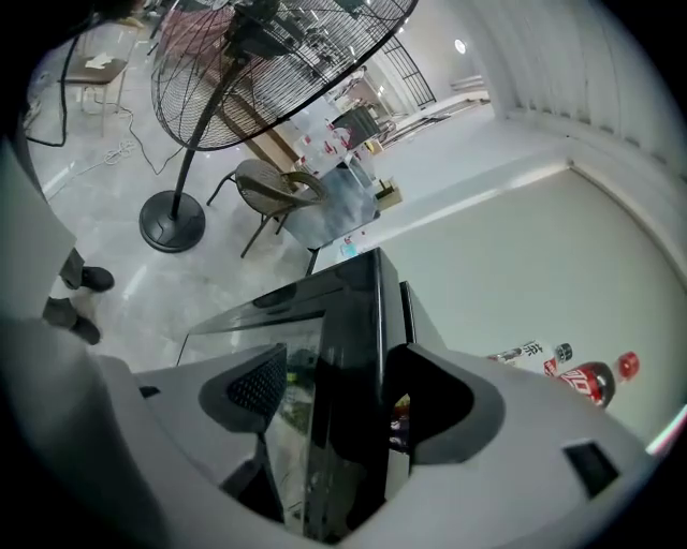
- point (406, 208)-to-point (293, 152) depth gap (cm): 47.6
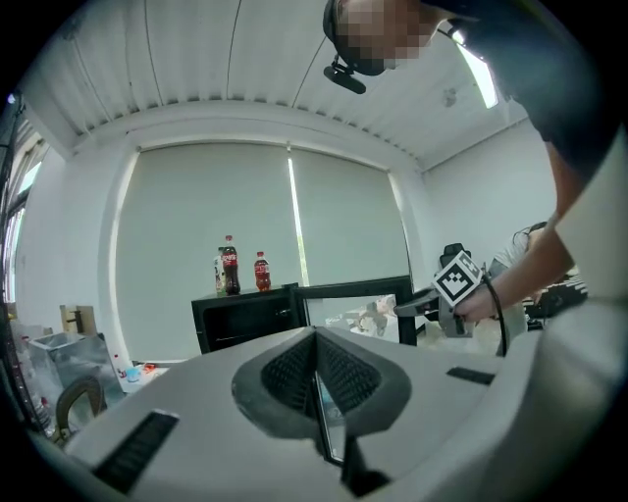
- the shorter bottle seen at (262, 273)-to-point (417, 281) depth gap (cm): 140.4
